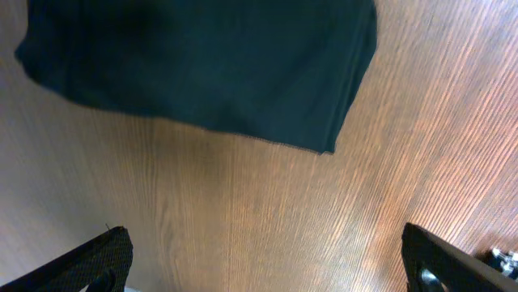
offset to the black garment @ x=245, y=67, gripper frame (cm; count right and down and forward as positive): -0.9, -4.3, 12.4
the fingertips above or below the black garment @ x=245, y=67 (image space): below
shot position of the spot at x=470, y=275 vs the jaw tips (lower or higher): lower
